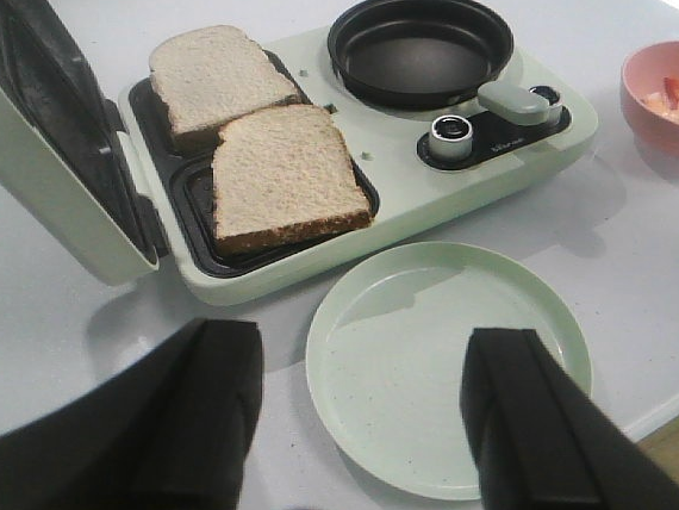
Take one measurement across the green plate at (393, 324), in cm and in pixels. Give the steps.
Real span: about 18.3 cm
Opposite edges: (343, 451), (531, 273)
Apparent span = sqrt((531 - 343)^2 + (451 - 273)^2) = 259 px
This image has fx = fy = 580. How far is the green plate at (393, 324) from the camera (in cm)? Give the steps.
Distance = focal length * real span / apparent span = 580 * 18.3 / 259 = 41.0 cm
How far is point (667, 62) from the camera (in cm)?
55.1
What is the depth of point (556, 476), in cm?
7.6
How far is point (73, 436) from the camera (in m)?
0.073
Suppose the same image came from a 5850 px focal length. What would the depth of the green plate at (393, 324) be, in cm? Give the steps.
Distance = focal length * real span / apparent span = 5850 * 18.3 / 259 = 413.3 cm
